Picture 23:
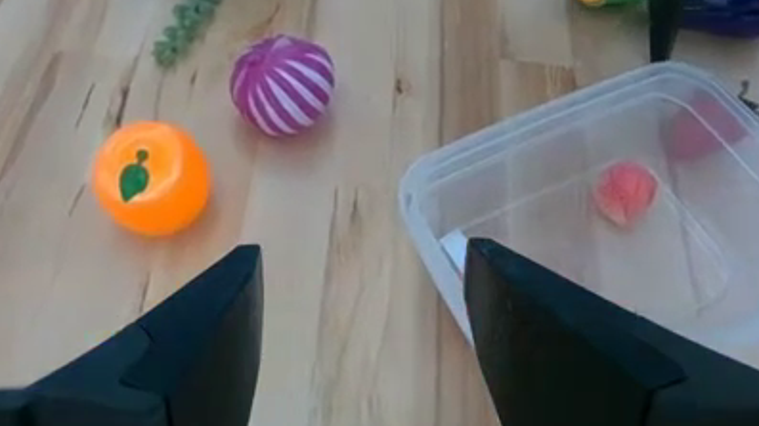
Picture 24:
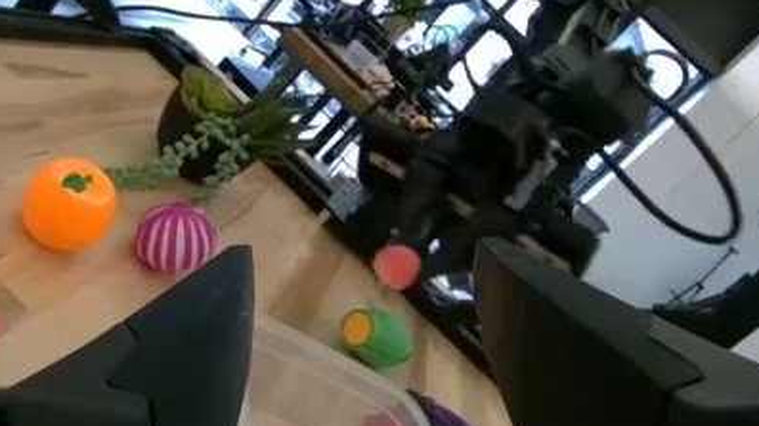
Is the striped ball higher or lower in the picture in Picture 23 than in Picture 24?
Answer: Higher
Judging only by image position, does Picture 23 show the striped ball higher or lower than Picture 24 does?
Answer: Higher
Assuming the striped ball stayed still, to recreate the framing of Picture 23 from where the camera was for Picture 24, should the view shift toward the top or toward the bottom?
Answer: Toward the bottom
